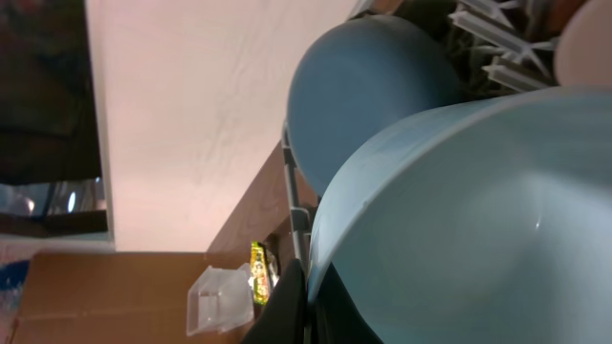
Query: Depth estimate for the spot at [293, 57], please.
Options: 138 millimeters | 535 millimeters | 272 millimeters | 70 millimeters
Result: 535 millimeters
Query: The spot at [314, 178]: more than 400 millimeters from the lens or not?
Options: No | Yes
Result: No
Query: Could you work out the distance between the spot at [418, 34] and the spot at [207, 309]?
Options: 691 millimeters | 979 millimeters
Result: 979 millimeters
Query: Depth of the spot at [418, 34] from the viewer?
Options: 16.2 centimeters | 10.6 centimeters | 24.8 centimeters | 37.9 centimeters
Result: 24.8 centimeters
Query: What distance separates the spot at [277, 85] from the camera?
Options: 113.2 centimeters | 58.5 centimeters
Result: 58.5 centimeters
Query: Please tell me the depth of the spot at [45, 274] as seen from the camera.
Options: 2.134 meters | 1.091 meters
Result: 1.091 meters
